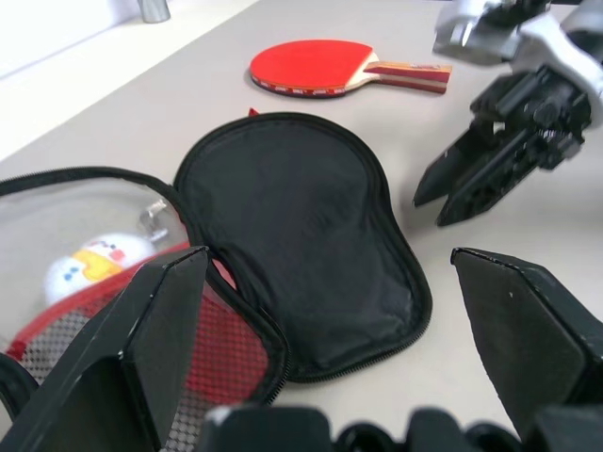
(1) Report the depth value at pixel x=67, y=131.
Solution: 40.6 cm
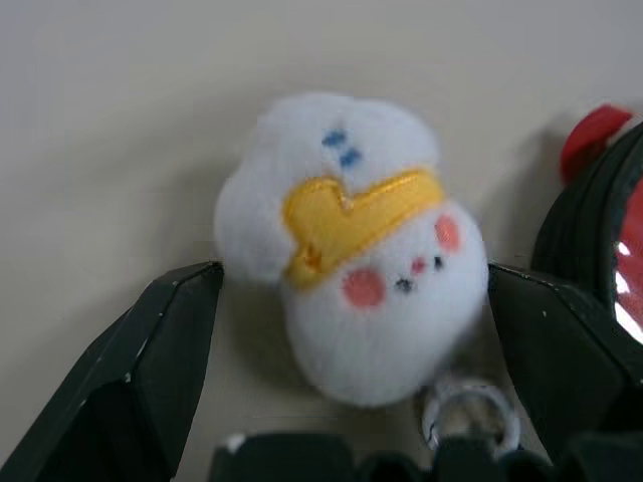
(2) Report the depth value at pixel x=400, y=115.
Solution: 9.1 cm
